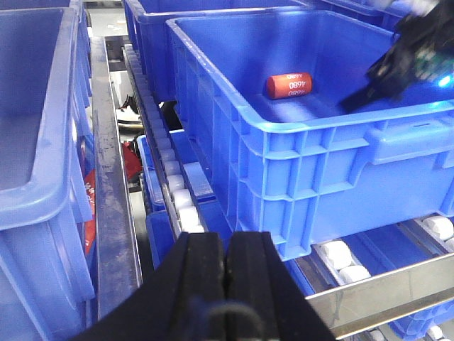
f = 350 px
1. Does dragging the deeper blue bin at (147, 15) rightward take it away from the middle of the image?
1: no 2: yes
1
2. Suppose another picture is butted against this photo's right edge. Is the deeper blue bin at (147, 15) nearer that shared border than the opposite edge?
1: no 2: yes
1
